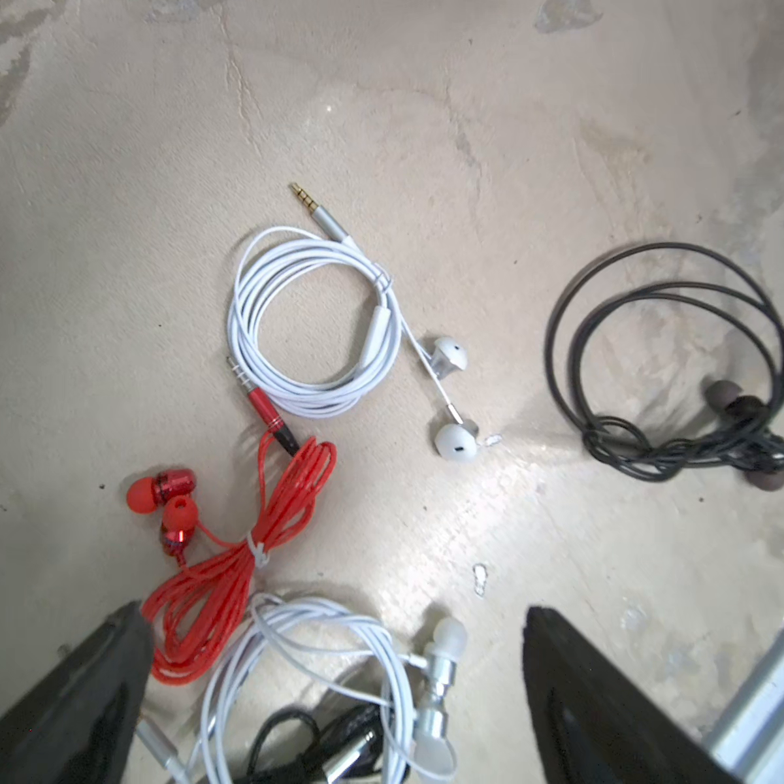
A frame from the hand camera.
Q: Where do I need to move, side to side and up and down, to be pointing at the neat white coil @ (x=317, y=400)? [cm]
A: 0.9 cm left / 0.9 cm up
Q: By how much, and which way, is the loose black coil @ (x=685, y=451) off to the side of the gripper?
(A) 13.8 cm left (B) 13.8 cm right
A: B
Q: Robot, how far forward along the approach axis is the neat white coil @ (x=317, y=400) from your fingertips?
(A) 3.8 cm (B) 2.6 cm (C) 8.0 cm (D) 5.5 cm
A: C
